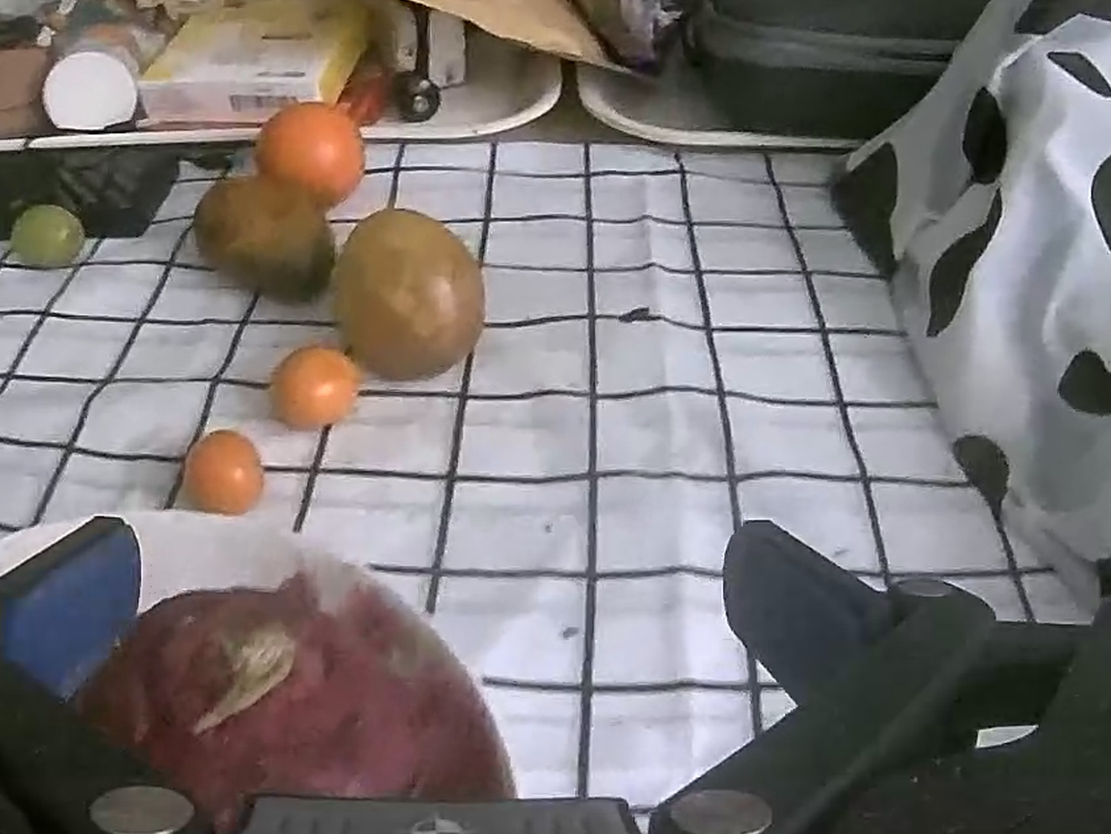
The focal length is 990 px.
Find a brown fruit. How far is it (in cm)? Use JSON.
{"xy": [407, 293], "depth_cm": 34.0}
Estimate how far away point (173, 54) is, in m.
0.55
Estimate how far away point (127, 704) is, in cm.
17.7
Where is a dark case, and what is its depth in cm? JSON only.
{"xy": [802, 42], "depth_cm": 42.7}
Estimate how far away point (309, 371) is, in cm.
33.6
